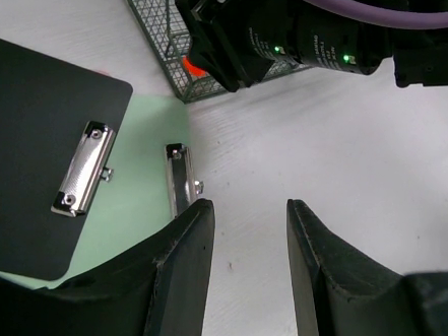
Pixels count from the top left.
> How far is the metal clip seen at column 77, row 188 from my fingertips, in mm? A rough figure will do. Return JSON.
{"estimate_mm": 280}
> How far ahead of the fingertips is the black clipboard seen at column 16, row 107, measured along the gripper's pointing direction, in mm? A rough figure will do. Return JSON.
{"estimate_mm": 203}
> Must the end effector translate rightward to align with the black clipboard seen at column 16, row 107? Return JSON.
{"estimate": false}
